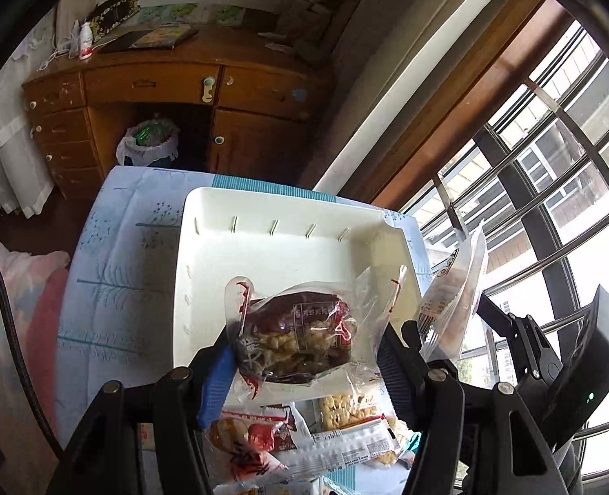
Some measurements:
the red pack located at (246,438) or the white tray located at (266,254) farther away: the white tray
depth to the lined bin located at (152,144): 91.2 cm
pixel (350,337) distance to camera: 10.4 cm
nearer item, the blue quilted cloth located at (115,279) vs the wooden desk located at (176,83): the blue quilted cloth
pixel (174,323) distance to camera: 19.9 cm
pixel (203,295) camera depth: 30.4 cm
